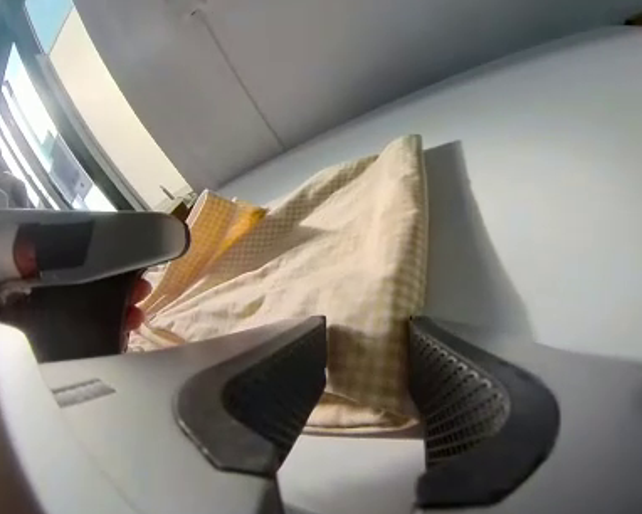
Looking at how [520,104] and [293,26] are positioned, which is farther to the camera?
[293,26]

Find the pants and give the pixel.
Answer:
(325, 241)

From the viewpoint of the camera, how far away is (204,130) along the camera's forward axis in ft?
2.25

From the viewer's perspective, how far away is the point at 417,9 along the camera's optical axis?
0.35m

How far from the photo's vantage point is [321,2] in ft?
1.28

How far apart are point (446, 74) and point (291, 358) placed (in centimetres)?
65.3

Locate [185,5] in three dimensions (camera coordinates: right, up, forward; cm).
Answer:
(-38.9, 59.7, 42.4)

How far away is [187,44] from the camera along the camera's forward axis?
51.0 cm

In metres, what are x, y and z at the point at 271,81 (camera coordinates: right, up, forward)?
(-0.145, 0.437, 0.552)

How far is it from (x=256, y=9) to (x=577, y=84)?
669mm

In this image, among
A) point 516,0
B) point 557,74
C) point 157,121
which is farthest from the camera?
point 157,121

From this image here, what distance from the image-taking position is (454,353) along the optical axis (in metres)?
0.07

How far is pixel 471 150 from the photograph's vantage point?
191 mm

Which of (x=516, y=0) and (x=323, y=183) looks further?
(x=516, y=0)

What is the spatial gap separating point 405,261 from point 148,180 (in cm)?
157.7

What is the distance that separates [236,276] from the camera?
0.22 meters

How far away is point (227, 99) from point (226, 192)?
0.26m

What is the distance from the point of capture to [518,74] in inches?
9.11
